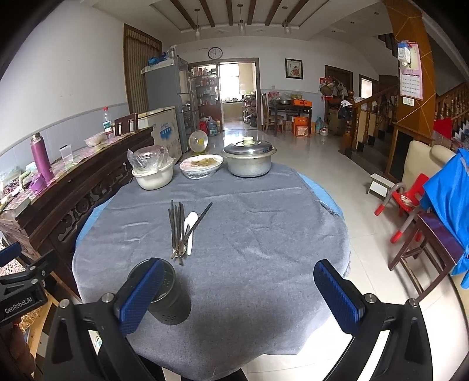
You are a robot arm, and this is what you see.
Width across the metal pot at (249, 156), please. (Unit: cm) 19.3 centimeters
Please tell me the depth of the dark utensil cup as seen from the camera. (Unit: cm) 21.7 centimeters
